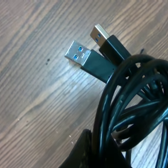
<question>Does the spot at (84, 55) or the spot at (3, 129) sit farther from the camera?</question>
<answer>spot at (3, 129)</answer>
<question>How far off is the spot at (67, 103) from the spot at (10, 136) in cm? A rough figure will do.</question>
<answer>10</answer>
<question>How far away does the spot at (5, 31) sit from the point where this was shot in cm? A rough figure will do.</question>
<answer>27</answer>
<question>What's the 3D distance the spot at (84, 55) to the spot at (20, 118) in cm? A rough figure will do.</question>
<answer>20</answer>
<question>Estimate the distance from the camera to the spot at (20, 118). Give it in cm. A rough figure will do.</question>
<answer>26</answer>
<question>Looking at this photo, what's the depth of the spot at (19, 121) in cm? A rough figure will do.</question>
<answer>25</answer>
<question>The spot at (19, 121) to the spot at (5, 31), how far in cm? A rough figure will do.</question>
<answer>16</answer>
